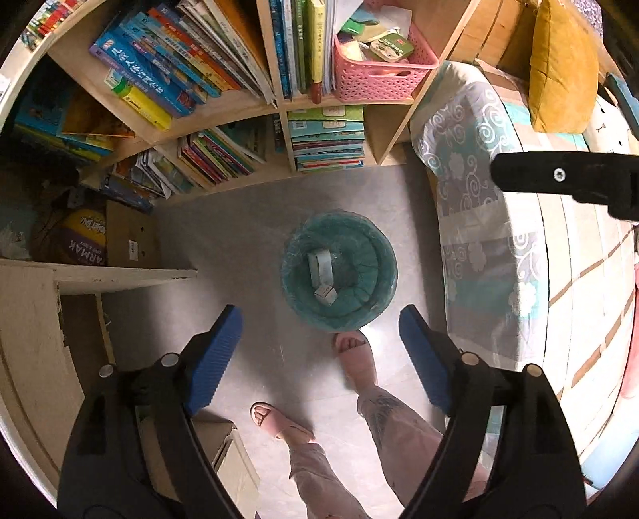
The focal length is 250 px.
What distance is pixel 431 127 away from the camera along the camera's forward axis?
526mm

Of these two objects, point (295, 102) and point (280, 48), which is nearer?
point (280, 48)

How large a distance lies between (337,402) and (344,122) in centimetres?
86.5

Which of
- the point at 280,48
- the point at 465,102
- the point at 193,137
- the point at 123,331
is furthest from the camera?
the point at 123,331

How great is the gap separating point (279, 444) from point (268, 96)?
1062 mm

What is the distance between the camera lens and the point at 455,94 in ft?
1.346

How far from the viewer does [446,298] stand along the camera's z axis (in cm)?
64.1

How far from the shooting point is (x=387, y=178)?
80.6 cm

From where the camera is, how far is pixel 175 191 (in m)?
0.712

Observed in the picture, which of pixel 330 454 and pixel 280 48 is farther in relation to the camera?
pixel 330 454

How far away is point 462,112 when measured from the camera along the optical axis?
41.3 cm

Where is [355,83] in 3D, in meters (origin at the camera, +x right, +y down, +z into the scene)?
(0.061, -0.294, 0.360)

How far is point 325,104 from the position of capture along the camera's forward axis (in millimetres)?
434

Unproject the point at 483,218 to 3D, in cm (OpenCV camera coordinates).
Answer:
(34.8, -6.7, 44.2)

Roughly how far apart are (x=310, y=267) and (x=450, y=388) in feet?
1.922

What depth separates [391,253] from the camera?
0.506m

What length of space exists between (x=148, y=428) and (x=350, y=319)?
86.6 cm

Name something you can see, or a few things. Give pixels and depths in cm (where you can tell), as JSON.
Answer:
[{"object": "purple ball", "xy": [86, 240]}, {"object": "pink basket", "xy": [376, 80], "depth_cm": 35.4}, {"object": "floor", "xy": [248, 224], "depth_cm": 77.3}, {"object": "brown cardboard box", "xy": [134, 236], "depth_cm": 58.3}, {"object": "pale flattened carton", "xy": [320, 266], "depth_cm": 64.7}, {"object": "small white box", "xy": [326, 294], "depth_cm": 65.0}]
